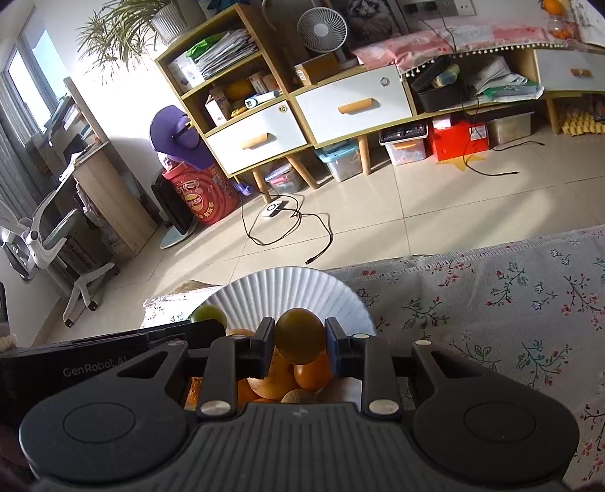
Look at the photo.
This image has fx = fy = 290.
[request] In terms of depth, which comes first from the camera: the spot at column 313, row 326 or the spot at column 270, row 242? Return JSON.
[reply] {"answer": "spot at column 313, row 326"}
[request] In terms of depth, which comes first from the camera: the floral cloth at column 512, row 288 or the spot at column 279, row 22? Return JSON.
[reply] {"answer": "floral cloth at column 512, row 288"}
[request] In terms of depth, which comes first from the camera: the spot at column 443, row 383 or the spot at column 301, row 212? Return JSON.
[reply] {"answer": "spot at column 443, row 383"}
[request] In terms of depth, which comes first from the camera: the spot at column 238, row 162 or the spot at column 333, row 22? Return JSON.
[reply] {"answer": "spot at column 333, row 22"}
